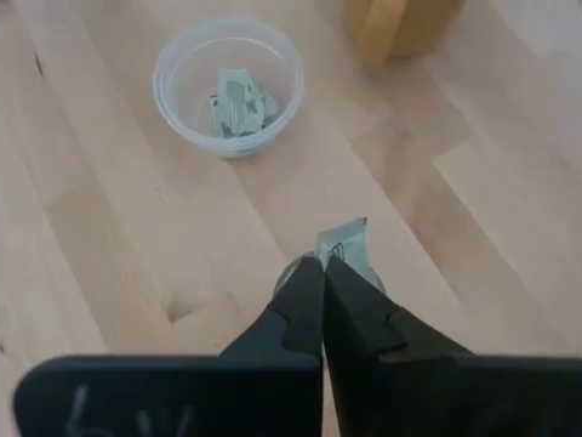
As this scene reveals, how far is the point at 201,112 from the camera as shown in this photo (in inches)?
12.42

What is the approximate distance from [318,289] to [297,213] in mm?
213

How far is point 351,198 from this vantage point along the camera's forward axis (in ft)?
0.996

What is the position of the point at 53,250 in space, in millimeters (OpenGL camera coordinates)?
(-174, -23, -280)

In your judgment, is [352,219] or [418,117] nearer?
[352,219]

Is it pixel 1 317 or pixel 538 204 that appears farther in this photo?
pixel 538 204

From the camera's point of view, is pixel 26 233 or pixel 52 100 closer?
pixel 26 233

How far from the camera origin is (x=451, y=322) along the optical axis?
27.9 cm

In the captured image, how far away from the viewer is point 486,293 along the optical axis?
287 mm

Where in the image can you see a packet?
[348,247]

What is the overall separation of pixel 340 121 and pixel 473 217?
0.417 ft

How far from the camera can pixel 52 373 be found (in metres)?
0.034

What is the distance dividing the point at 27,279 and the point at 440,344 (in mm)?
299

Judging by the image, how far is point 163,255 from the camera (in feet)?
0.928

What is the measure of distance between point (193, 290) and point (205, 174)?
9.0cm

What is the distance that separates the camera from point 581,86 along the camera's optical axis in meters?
0.343

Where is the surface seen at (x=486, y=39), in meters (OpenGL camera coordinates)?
(0.173, 0.159, -0.353)

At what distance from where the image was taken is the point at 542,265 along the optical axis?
0.295m
